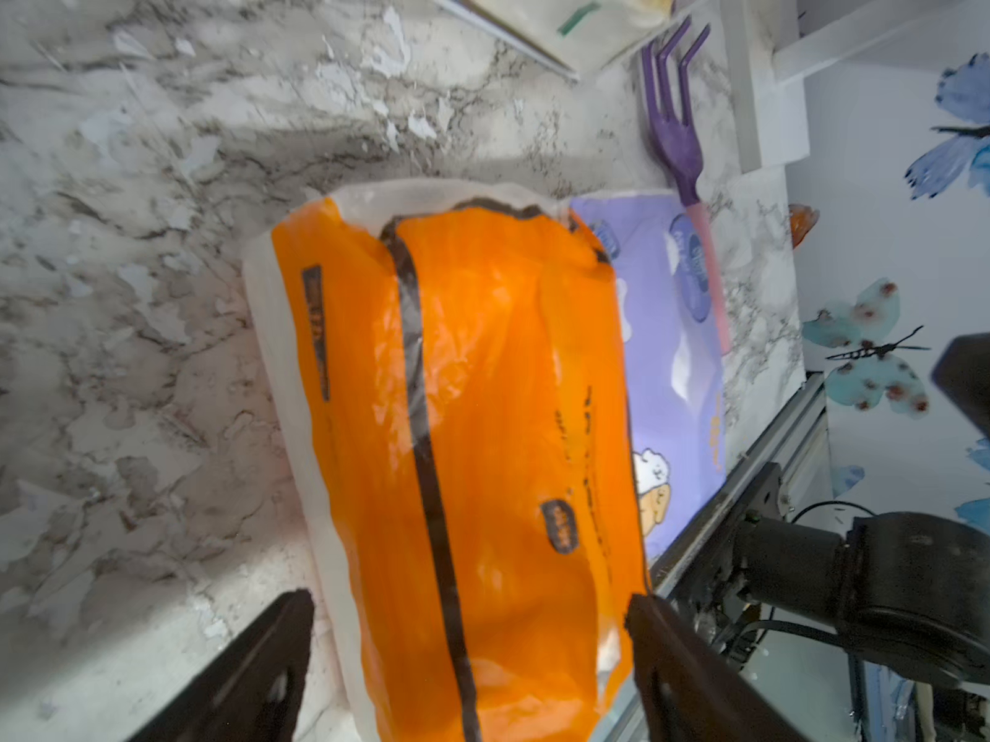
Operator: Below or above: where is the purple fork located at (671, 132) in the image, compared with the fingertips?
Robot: above
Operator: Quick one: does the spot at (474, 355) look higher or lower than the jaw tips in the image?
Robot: higher
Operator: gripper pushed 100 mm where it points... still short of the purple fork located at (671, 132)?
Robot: yes
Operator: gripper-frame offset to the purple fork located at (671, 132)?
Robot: 13.7 cm to the right; 10.0 cm up; 26.0 cm forward
